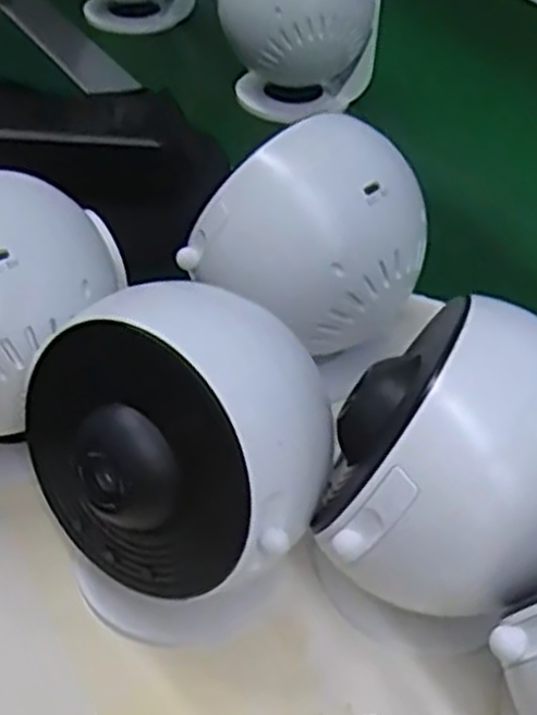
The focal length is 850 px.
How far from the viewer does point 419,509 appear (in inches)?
9.77

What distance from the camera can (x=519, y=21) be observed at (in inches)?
43.87

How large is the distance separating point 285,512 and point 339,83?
0.45 metres

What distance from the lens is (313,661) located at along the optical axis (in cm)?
31.1

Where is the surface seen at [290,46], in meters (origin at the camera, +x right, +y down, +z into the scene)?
(0.015, -0.207, 0.570)

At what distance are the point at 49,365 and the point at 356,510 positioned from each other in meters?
0.11

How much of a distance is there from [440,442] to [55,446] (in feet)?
0.42

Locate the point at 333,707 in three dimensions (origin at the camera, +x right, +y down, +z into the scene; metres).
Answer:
(0.023, 0.125, 0.297)

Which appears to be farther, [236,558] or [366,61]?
[366,61]

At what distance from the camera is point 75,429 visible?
10.97 inches

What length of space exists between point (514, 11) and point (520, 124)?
0.17 m

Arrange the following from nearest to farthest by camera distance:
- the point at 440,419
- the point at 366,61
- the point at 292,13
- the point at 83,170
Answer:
1. the point at 440,419
2. the point at 83,170
3. the point at 292,13
4. the point at 366,61

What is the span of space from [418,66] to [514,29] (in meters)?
0.13

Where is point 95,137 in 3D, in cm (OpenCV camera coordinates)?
(-9.8, -12.4, 48.3)

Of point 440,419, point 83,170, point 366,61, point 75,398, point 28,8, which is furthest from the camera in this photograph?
point 28,8

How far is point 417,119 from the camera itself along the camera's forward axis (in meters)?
1.22

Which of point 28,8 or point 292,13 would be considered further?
point 28,8

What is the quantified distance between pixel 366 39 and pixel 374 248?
0.32 meters

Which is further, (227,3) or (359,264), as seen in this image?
(227,3)

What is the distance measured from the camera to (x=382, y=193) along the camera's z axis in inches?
13.72

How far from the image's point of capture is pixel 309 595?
33.1 cm

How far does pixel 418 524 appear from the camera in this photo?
250 mm

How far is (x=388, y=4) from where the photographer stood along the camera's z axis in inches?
42.70
